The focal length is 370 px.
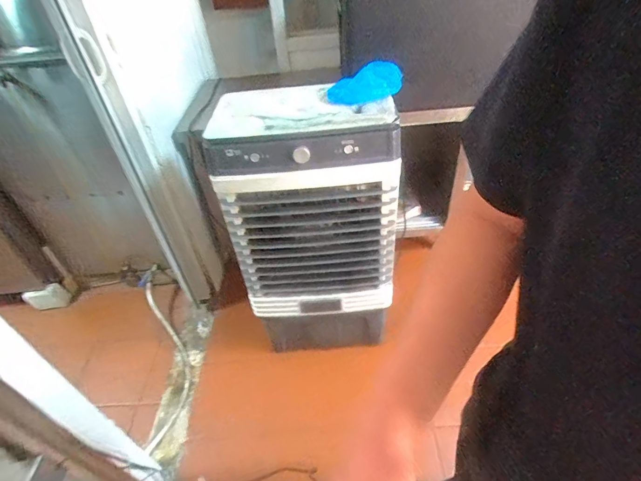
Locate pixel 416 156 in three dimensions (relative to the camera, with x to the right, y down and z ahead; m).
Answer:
(0.407, -0.356, 1.563)

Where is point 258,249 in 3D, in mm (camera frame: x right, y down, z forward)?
(-197, 28, 1179)

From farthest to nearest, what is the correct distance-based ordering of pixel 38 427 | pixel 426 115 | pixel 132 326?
pixel 132 326 > pixel 426 115 > pixel 38 427

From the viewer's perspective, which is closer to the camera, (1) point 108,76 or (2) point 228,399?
(1) point 108,76

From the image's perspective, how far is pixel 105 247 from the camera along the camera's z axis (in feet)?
5.631

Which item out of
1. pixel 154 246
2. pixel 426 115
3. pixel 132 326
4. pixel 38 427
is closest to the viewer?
pixel 38 427

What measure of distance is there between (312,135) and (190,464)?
3.789ft

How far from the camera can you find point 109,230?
65.69 inches

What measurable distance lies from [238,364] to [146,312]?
1.758 feet

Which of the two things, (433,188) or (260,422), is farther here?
(433,188)

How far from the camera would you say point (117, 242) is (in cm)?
172.3

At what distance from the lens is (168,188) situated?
4.955 feet

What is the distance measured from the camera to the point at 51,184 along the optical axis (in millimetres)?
1386

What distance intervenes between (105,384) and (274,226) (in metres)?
1.066

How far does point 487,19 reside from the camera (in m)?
1.187

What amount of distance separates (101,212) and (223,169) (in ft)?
2.962

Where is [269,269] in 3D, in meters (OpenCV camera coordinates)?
(-0.172, 0.096, 1.237)

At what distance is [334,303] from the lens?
134.0 centimetres

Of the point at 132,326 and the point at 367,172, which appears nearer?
the point at 367,172

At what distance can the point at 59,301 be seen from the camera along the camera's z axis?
5.734ft

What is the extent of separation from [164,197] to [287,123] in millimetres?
793

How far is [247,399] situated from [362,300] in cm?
61.5

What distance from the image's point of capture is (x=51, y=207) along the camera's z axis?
57.70 inches
